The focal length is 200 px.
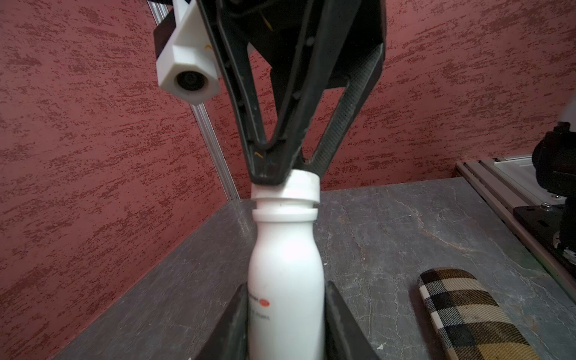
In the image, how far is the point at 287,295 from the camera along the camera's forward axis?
7.4cm

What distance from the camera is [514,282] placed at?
0.795 ft

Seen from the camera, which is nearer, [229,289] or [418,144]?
[229,289]

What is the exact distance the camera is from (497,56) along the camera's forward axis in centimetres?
42.0

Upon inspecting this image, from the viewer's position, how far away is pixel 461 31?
42.4cm

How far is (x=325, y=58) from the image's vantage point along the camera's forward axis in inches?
2.60

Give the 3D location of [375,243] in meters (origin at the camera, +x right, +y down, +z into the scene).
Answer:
(0.161, 0.108, 0.364)

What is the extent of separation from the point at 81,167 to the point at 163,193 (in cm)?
18.5

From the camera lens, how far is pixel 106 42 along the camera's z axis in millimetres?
494

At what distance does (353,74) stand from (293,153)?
5.7 centimetres

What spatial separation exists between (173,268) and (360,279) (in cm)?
42.0

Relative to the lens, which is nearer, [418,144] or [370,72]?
[370,72]

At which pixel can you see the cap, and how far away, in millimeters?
[289, 190], 79 millimeters

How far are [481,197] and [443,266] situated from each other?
0.648 ft

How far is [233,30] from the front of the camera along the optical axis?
0.082 metres

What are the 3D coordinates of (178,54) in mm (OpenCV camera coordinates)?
(-66, -71, 124)

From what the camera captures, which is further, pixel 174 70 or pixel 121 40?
pixel 121 40

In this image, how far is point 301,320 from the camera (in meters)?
0.074
